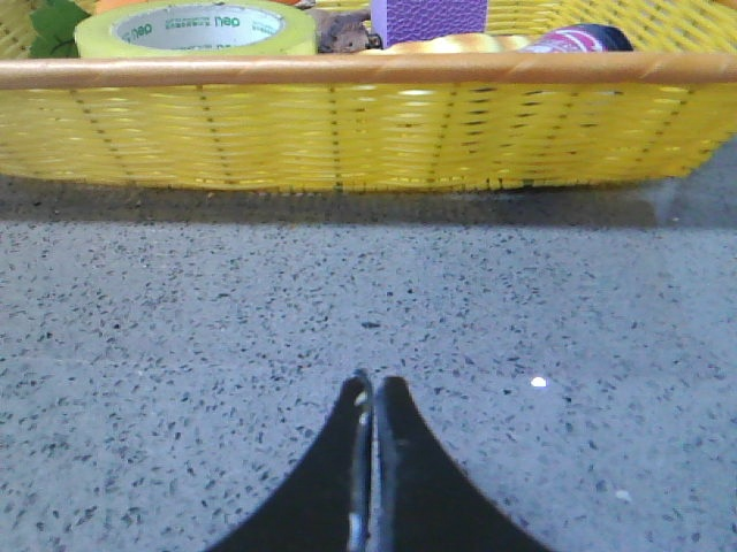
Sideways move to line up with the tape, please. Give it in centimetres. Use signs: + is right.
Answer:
-9.2
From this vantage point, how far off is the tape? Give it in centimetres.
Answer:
30.8
